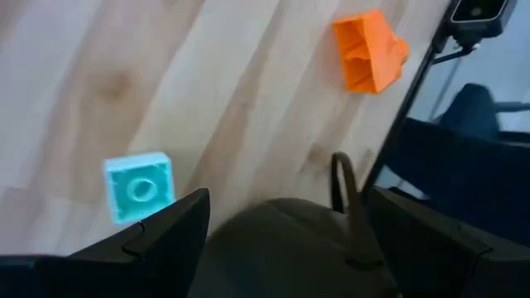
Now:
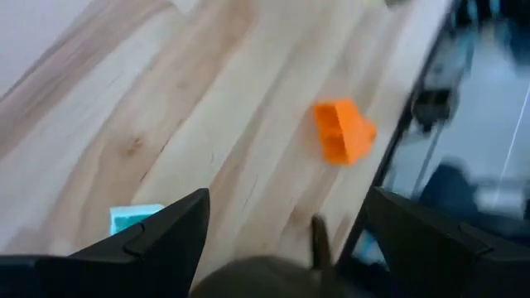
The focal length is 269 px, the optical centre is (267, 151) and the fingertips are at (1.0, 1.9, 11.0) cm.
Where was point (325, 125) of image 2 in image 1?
[348, 47]
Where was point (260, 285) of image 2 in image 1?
[279, 235]
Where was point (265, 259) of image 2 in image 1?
[284, 205]
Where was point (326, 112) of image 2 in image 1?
[349, 30]
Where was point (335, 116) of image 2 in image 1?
[361, 35]
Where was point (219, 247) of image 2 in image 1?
[232, 191]
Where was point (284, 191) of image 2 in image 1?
[301, 127]
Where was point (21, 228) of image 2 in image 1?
[7, 188]
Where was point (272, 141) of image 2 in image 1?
[286, 70]
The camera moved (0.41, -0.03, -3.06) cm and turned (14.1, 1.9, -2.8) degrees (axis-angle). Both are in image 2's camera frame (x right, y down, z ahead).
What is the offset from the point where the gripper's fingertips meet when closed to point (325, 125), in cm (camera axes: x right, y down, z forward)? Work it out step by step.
In image 1: (348, 47)
Lens distortion: small
Corrected for the turn = (348, 47) rotated by (-14.1, -1.9, 2.8) degrees = (337, 122)
Parallax in x = 337 - 325 = 12 px
Pixels from centre = 337 - 267 = 70 px
Depth = (focal length × move right - pixels from centre × move ahead) / parallax = (269 × 0.41 - 70 × (-3.06)) / 12 = (110.29 - (-214.2)) / 12 = 324.49 / 12 = 27.0 cm
Right of the camera = (x - centre x) × depth / focal length = (325 - 267) × 27.0 / 269 = 5.8 cm
Down from the camera = (y - centre y) × depth / focal length = (125 - 151) × 27.0 / 269 = -2.6 cm
Offset = (right, down, depth) - fingertips = (5.8, -2.6, 27.0) - (1.0, 1.9, 11.0) = (4.8, -4.5, 16.0) cm
Between the fingers? no
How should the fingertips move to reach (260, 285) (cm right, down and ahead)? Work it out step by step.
In image 1: (279, 235)
Lens distortion: small
Corrected for the turn = (279, 235) rotated by (-14.1, -1.9, 2.8) degrees = (265, 316)
Parallax in y = 316 - 285 = 31 px
Pixels from centre = 316 - 151 = 165 px
Depth = (focal length × move down - pixels from centre × move ahead) / parallax = (269 × (-0.03) - 165 × (-3.06)) / 31 = (-8.07 - (-504.9)) / 31 = 496.83 / 31 = 16.0 cm
Right of the camera = (x - centre x) × depth / focal length = (260 - 267) × 16.0 / 269 = -0.4 cm
Down from the camera = (y - centre y) × depth / focal length = (285 - 151) × 16.0 / 269 = 8.0 cm
Offset = (right, down, depth) - fingertips = (-0.4, 8.0, 16.0) - (1.0, 1.9, 11.0) = (-1.4, 6.1, 5.0) cm
Between the fingers? no
